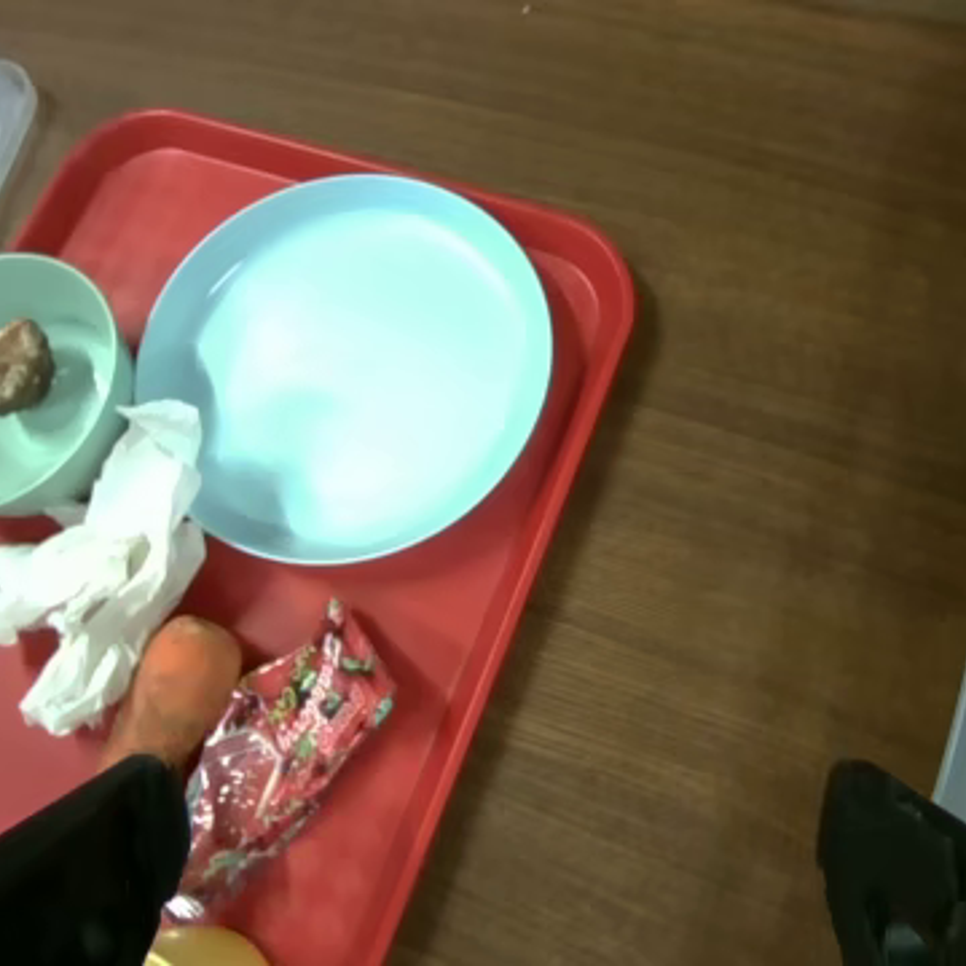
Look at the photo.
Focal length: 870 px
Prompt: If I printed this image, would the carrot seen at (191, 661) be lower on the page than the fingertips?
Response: nope

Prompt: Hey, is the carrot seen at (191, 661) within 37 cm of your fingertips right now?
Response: yep

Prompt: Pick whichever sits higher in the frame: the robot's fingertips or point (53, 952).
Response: the robot's fingertips

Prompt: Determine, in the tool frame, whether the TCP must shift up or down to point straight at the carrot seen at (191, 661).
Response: down

